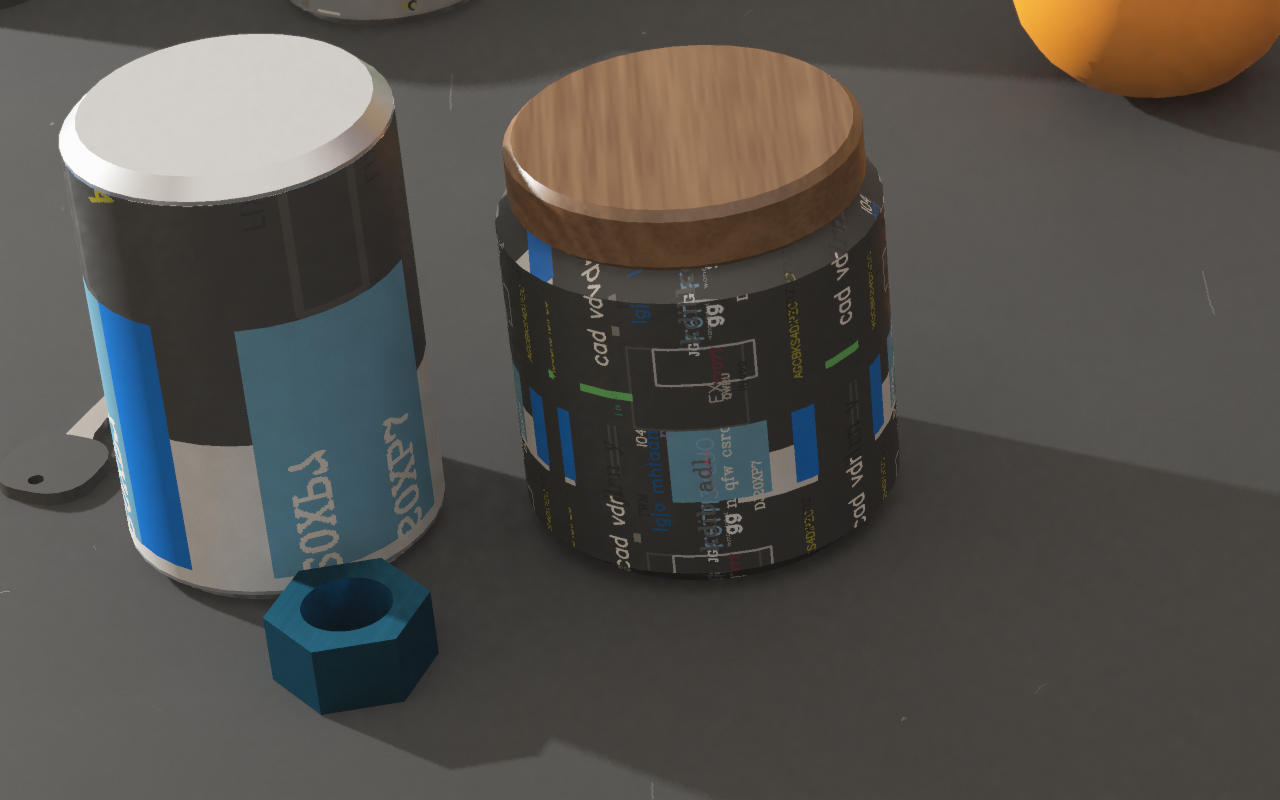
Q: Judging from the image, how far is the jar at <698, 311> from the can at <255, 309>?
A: Roughly 9.6 cm.
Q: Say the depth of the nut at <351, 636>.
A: It's about 88.2 cm away.
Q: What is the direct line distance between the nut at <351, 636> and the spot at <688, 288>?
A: Looks like 10.5 cm.
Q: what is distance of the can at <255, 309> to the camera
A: Depth: 88.2 cm.
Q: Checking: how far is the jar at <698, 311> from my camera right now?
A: Depth: 87.4 cm.
